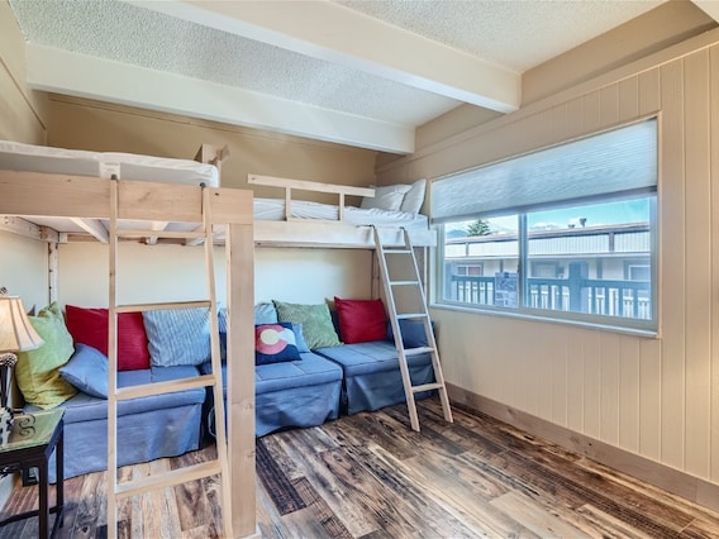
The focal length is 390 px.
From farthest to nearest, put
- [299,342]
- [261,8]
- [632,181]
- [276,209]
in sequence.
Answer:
[299,342], [276,209], [632,181], [261,8]

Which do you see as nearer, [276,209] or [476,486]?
[476,486]

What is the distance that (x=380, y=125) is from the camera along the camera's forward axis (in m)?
3.84

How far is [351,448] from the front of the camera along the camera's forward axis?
2658 millimetres

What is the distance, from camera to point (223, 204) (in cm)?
175

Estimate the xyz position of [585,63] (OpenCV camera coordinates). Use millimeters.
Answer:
(1485, -1353, 2558)

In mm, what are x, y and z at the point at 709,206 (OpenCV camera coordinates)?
(1816, -326, 2030)

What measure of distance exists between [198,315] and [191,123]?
1.81 meters

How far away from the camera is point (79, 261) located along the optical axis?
3.14m

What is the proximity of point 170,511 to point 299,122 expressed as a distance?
118 inches

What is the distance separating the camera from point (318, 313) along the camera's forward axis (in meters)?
3.94

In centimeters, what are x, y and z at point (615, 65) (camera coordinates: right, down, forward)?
(158, -126, 240)

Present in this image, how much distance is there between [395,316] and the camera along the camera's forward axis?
10.5 ft

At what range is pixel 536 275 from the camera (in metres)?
2.98

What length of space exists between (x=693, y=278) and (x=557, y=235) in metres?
0.87

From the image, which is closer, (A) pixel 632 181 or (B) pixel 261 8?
(B) pixel 261 8

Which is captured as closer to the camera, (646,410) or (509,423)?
(646,410)

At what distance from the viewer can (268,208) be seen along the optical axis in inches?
115

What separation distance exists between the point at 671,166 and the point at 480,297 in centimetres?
167

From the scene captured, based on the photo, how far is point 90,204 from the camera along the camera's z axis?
154 centimetres

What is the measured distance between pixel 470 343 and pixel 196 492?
235 cm

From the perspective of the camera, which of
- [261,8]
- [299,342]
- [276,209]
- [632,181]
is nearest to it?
[261,8]

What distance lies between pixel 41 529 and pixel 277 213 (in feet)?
7.08
